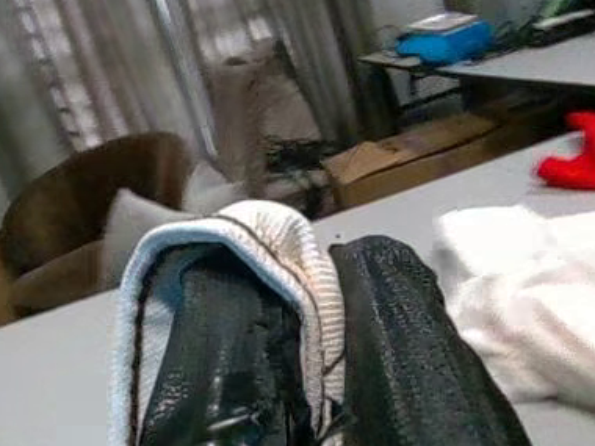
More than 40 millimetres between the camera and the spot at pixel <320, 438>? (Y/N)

Y

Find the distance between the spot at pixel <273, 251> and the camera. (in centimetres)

About 7.9 centimetres

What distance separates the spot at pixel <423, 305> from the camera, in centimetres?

About 7.6 centimetres

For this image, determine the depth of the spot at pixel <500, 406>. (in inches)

About 2.6 inches

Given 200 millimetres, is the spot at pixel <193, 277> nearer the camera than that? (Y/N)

Y

